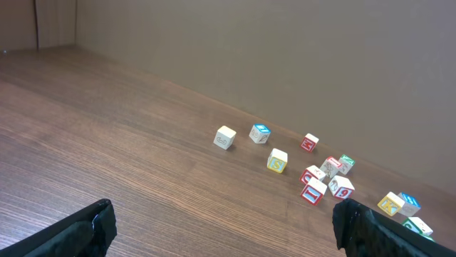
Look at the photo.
From the camera's view, can you rule out the green-faced cube @ column 414, row 223 being to the right of the yellow-faced cube @ column 278, row 160?
A: yes
B: no
Answer:
B: no
If the green-faced cube @ column 414, row 223 and the yellow-faced cube @ column 278, row 160 were accidentally swapped, on which side of the green-faced cube @ column 414, row 223 would the yellow-faced cube @ column 278, row 160 then be, right or left?
A: right
B: left
Answer:
A: right
Suppose the photo is turned upside down. Does the yellow-faced cube @ column 278, row 160 end up nearer the top than the green-faced cube @ column 414, row 223?
A: yes
B: no
Answer:
B: no
